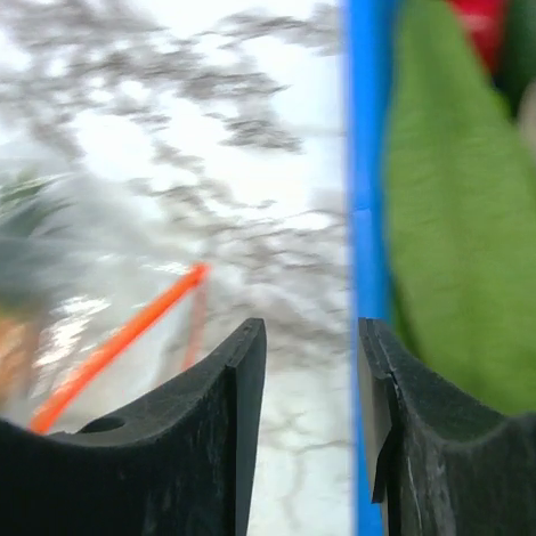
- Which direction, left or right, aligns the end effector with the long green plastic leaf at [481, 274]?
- Right
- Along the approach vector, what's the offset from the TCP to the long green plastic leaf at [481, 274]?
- 0.044 m
